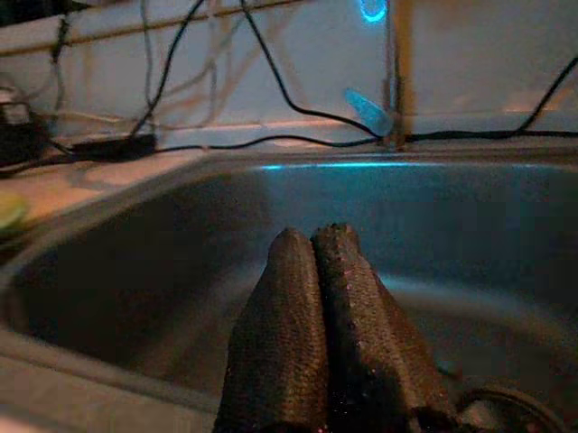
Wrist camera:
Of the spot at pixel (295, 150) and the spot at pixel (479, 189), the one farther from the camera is the spot at pixel (295, 150).
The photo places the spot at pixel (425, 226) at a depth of 0.43 m.
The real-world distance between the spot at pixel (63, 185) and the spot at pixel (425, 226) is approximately 0.47 m.
